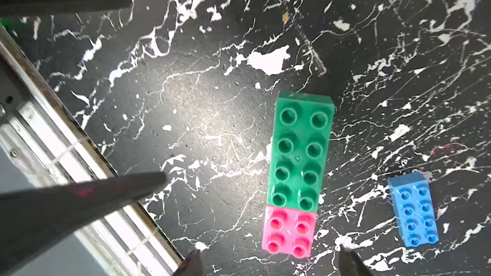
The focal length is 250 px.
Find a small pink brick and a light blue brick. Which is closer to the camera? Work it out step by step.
Small pink brick: at (289, 225), depth ~ 15.4 cm
Light blue brick: at (408, 186), depth ~ 24.2 cm
Compare the depths: 15.4 < 24.2
Closer: small pink brick
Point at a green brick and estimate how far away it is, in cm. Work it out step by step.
Location: (304, 112)
Endpoints: (292, 207), (307, 94)
Span in the image = sqrt((307 - 292)**2 + (207 - 94)**2) = 114 px
Physical span ~ 6.4 cm
Distance from the camera = focal length * physical span / span in the image = 250 * 6.4 / 114 = 14.0 cm
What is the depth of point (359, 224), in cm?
27.6
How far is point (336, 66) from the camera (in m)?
0.243
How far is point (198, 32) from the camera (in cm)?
25.0
